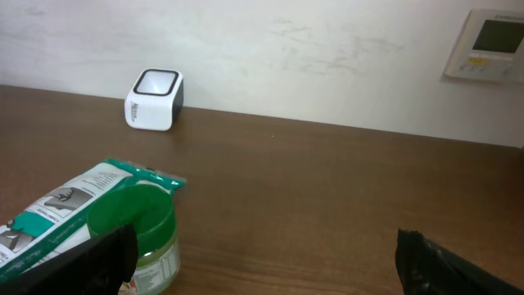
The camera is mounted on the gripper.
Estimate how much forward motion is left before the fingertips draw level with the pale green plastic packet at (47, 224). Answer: About 14.3 cm, forward only.
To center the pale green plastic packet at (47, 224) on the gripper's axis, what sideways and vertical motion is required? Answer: It's 22.2 cm left and 11.8 cm down.
